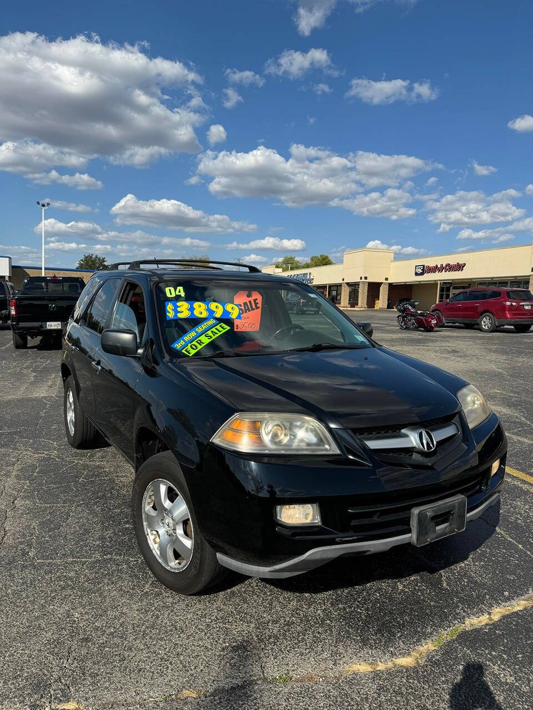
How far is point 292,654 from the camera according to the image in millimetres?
2219

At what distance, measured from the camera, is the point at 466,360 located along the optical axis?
38.3ft

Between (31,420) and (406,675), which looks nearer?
(406,675)

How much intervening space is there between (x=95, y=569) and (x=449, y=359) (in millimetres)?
10587

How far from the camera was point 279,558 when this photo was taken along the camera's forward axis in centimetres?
216

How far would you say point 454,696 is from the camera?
2.01 metres

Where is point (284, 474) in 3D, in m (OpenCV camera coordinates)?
(0.08, 0.52, 2.15)

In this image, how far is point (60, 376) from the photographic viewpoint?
30.3 ft

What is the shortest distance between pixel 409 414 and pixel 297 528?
783mm

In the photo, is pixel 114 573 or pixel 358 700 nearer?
pixel 358 700

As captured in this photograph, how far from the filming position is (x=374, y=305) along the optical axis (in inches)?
2200

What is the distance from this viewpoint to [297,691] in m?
2.02

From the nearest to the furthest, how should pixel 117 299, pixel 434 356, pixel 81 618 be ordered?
pixel 81 618 → pixel 117 299 → pixel 434 356

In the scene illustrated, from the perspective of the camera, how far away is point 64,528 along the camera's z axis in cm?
333

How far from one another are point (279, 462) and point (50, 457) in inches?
132

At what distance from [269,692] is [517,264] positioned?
40.1 metres

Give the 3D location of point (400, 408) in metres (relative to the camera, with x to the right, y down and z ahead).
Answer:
(0.66, 0.26, 2.45)

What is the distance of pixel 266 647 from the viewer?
7.41 feet

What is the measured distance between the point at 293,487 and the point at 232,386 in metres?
0.64

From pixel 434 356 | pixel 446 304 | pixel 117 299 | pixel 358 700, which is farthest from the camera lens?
pixel 446 304

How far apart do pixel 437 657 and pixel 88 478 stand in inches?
120

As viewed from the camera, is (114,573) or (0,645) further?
(114,573)

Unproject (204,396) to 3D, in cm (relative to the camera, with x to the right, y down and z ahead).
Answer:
(-31, 21, 247)
